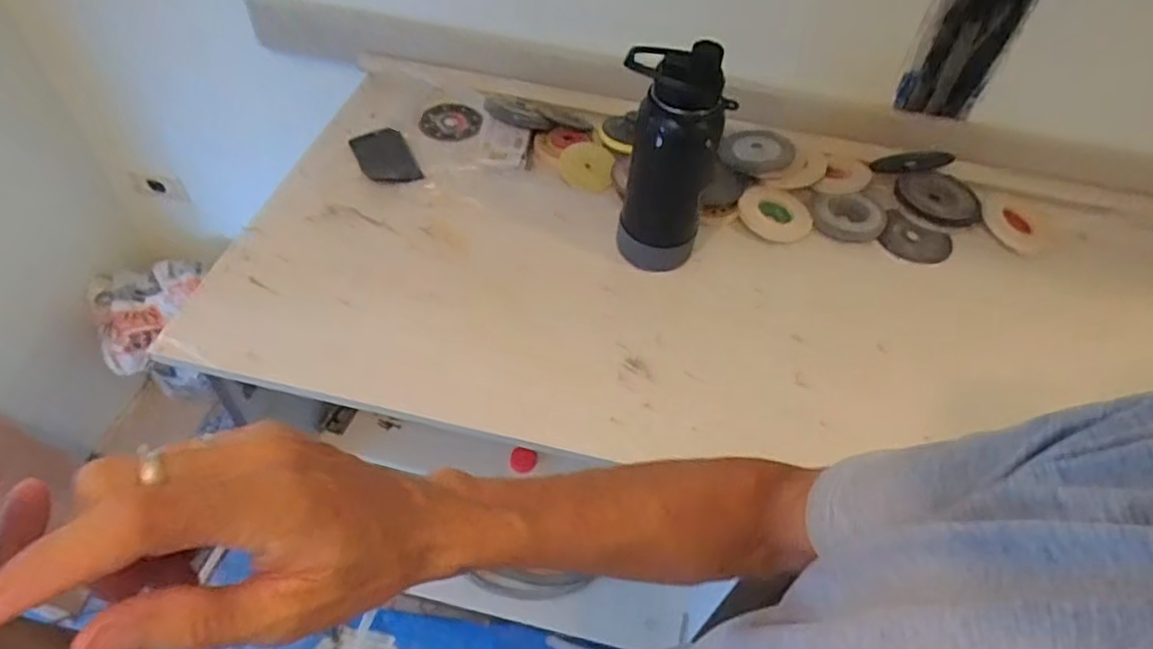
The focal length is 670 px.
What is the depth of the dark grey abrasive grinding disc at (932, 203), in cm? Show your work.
Edges: (896, 178), (980, 220)
Real span ≈ 13.2 cm
Apparent span = sqrt((980 - 896)^2 + (220 - 178)^2) = 94 px
Distance = focal length * real span / apparent span = 670 * 13.2 / 94 = 94.1 cm
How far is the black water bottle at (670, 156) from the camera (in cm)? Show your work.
Edges: (674, 49), (665, 272)
Real span ≈ 24.7 cm
Apparent span = sqrt((674 - 665)^2 + (272 - 49)^2) = 223 px
Distance = focal length * real span / apparent span = 670 * 24.7 / 223 = 74.2 cm
